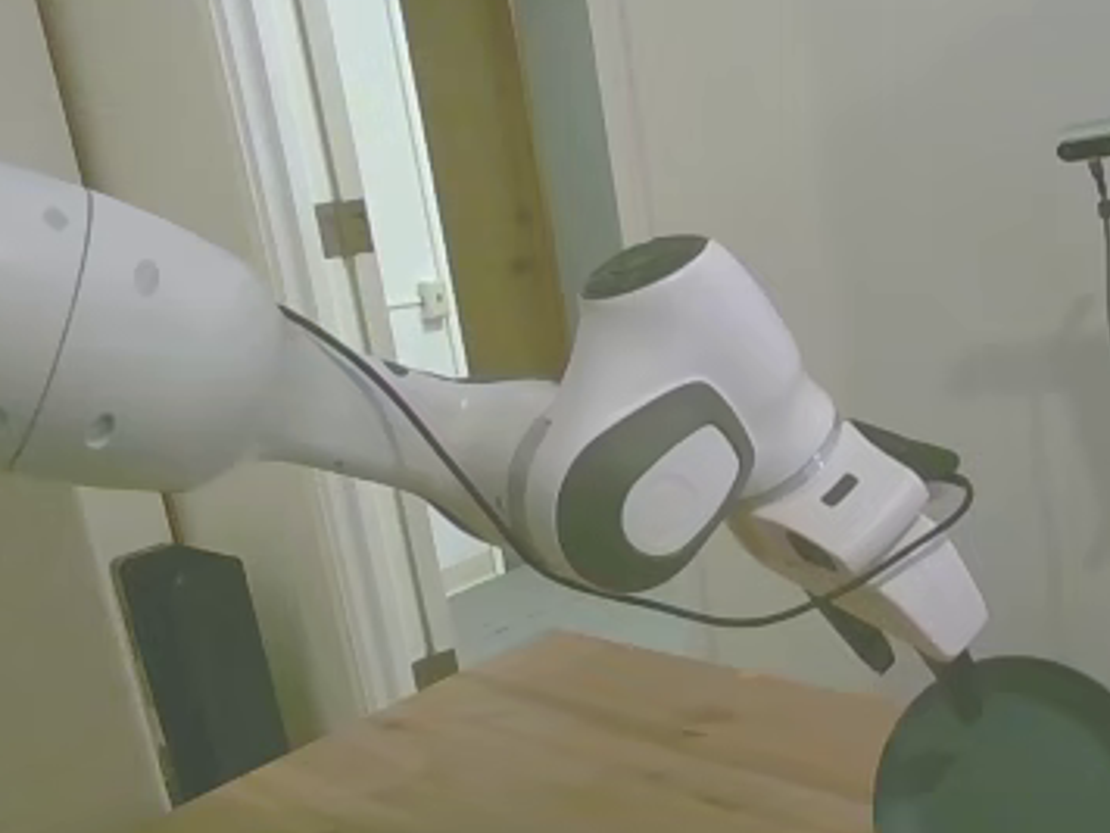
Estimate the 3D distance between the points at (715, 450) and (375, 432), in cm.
17.2
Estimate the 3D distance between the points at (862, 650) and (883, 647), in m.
0.018
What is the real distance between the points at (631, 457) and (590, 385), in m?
0.044
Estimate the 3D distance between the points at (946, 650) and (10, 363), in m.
0.441
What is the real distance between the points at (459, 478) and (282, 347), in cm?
15.7
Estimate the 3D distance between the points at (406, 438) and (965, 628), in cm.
30.5
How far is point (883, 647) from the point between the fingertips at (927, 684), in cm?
4.2
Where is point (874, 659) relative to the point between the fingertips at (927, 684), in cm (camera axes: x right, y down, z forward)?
-3.1, -1.2, 2.6
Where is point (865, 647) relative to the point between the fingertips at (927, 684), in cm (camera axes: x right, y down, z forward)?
-3.8, -2.2, 1.9
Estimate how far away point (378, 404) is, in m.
0.608
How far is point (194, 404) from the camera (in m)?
0.444
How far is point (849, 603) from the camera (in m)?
0.706
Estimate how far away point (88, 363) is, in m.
0.417
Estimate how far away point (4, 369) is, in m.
0.406
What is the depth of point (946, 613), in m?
0.636
